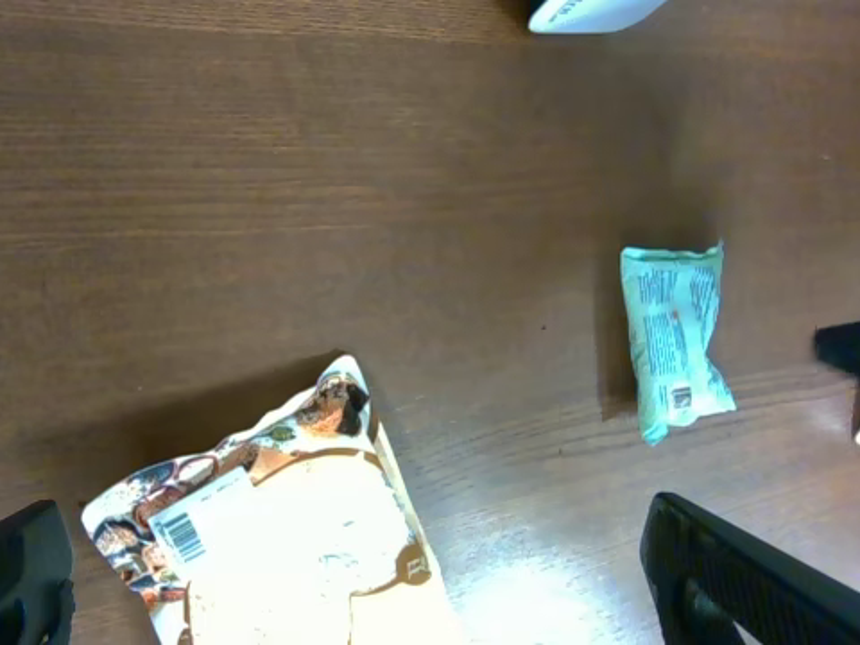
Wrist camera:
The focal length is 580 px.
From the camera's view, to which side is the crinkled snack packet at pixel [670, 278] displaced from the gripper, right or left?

right

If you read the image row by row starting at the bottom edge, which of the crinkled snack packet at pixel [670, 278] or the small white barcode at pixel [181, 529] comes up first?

the small white barcode

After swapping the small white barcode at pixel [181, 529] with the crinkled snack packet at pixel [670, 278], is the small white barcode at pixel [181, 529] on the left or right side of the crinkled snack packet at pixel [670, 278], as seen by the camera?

right

